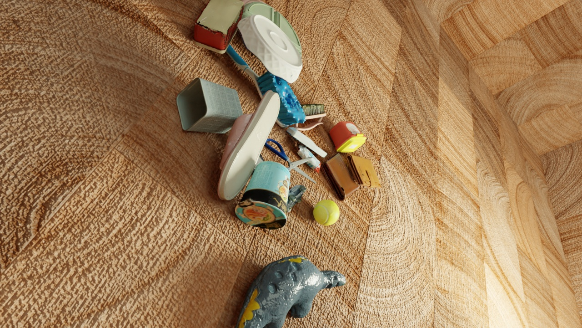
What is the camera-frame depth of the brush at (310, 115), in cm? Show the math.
Edge pixels: (294, 126), (324, 105)
Physical size across the line of sight ≈ 10.4 cm
Size in pixels = √((324 - 294)² + (126 - 105)²) = 37 px
Focal length ≈ 420 px
Depth = focal length × physical size / size in pixels = 420 × 10.4 / 37 = 118.1 cm
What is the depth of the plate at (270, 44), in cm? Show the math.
Edge pixels: (242, 18), (297, 78)
Physical size across the line of sight ≈ 20.8 cm
Size in pixels = √((297 - 242)² + (78 - 18)²) = 81 px
Depth = focal length × physical size / size in pixels = 420 × 20.8 / 81 = 107.9 cm
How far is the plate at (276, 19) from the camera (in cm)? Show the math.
Edge pixels: (242, 10), (300, 45)
Physical size across the line of sight ≈ 19.5 cm
Size in pixels = √((300 - 242)² + (45 - 10)²) = 68 px
Depth = focal length × physical size / size in pixels = 420 × 19.5 / 68 = 120.4 cm
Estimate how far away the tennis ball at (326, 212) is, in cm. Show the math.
Edge pixels: (312, 212), (339, 213)
Physical size across the line of sight ≈ 6.8 cm
Size in pixels = √((339 - 312)² + (213 - 212)²) = 27 px
Depth = focal length × physical size / size in pixels = 420 × 6.8 / 27 = 105.8 cm
